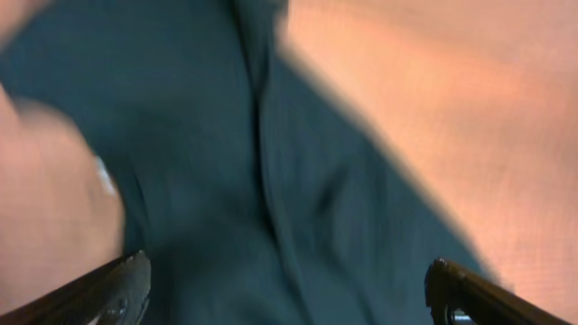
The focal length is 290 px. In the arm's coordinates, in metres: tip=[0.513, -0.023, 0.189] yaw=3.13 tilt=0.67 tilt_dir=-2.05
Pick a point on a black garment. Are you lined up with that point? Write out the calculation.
Black garment: pixel (290, 235)
Going straight down, the gripper lands at: (218, 223)
Offset right in the picture ≈ 0.071 m
Offset up in the picture ≈ -0.013 m
Picture right, in the arm's axes = (cos(yaw), sin(yaw)) = (cos(3.13), sin(3.13)) = (-1.000, 0.012)
Picture up, in the arm's axes = (-sin(yaw), cos(yaw)) = (-0.012, -1.000)
Move = offset right · picture right + offset up · picture up = 0.071 · (-1.000, 0.012) + (-0.013) · (-0.012, -1.000) = (-0.071, 0.014) m
Target = tip + move = (0.513, -0.023) + (-0.071, 0.014) = (0.442, -0.009) m
Distance to move = √((-0.071)² + 0.014²) = 0.072 m
Lined up (within 0.02 m)? 0.072 ≥ 0.02, so no
